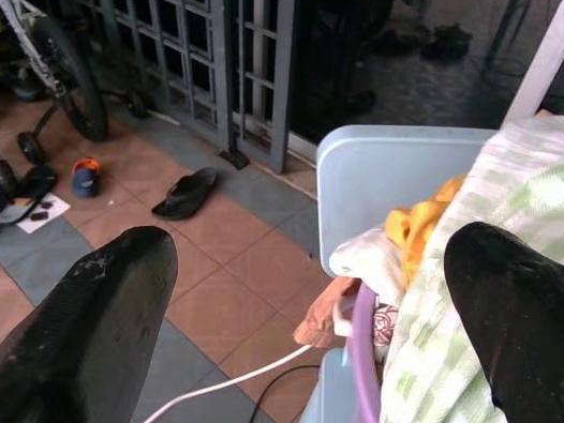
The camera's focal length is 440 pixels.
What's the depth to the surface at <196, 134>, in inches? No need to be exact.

56

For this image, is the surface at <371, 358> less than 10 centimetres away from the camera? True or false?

False.

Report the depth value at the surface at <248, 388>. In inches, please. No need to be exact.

34

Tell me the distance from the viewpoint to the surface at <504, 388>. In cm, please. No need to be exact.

8

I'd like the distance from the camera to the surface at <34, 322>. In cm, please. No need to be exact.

6

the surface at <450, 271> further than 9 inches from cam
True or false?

False.

